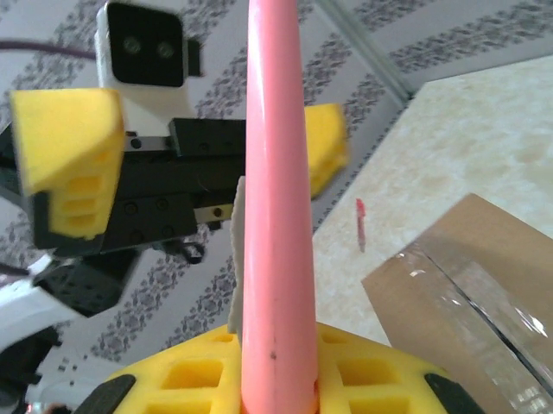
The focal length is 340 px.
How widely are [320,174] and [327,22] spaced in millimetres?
736

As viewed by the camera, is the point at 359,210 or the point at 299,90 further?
the point at 359,210

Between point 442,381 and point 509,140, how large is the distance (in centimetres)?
57.5

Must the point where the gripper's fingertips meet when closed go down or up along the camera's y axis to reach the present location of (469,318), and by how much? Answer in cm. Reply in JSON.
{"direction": "down", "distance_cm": 4.0}

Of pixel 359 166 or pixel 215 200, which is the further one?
pixel 359 166

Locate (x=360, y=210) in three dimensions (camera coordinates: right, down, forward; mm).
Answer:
(173, 0, 702)

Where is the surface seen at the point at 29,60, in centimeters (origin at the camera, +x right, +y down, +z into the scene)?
(-44.7, -27.2, 60.9)

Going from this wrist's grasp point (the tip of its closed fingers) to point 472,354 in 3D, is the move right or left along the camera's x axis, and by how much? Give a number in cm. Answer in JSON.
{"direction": "right", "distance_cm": 12.7}

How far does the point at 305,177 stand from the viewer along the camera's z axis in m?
0.061

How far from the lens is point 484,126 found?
573 millimetres

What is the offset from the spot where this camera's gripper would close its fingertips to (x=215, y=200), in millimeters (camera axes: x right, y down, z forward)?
(-39, -42, 118)

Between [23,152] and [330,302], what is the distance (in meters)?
0.564

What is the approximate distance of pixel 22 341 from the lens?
15.91 inches

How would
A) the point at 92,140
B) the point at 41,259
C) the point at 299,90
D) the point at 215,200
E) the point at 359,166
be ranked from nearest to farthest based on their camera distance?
the point at 299,90
the point at 92,140
the point at 215,200
the point at 41,259
the point at 359,166

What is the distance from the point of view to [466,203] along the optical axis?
296 millimetres

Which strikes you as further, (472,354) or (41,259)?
(41,259)

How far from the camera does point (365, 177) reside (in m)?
0.764

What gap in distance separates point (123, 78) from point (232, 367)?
6.80 inches

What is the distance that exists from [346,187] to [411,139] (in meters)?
0.220

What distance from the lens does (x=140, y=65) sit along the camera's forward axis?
188 mm

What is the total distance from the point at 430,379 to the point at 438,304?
221 millimetres

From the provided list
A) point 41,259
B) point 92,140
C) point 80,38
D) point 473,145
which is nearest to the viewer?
point 92,140

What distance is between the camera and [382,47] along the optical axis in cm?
80.8

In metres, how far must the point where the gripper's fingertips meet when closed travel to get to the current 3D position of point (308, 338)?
0.042

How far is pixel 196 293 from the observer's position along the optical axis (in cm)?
80.1

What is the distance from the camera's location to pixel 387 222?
2.031 ft

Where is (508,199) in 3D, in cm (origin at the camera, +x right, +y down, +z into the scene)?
(31.5, -1.5, 45.8)
